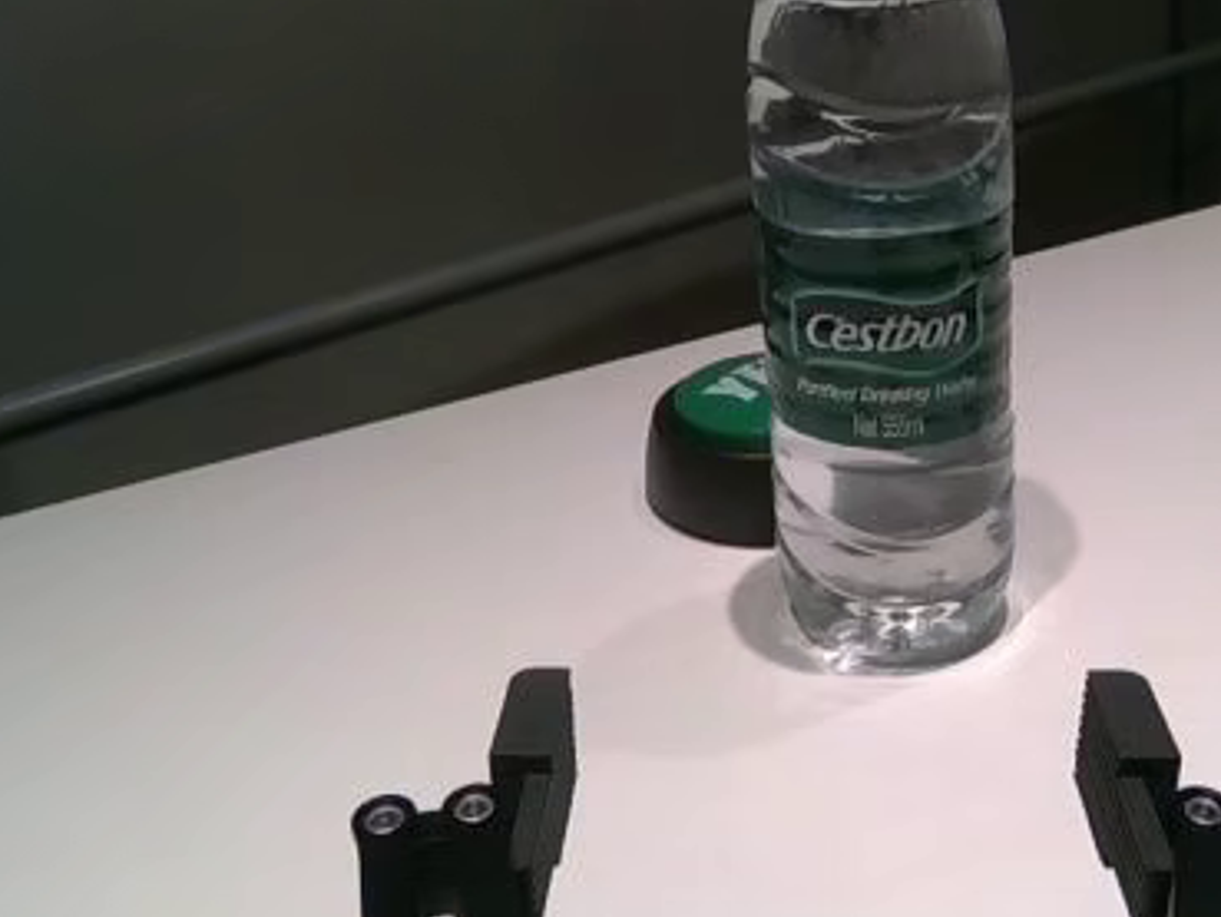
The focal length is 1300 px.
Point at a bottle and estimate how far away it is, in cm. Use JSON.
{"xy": [878, 41], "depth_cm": 28.6}
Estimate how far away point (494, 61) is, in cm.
93.6
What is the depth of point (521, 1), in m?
0.933
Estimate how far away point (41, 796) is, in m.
0.317
